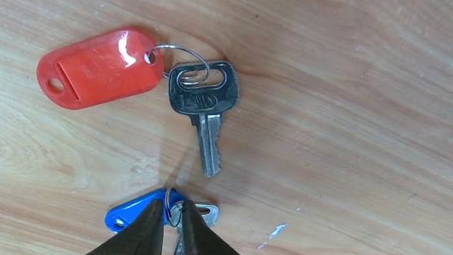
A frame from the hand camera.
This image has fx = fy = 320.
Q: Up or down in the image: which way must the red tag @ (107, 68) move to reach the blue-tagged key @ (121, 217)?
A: Down.
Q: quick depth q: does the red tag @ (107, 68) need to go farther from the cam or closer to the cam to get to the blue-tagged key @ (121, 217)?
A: Farther.
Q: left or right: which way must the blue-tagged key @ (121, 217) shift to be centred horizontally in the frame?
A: Right.
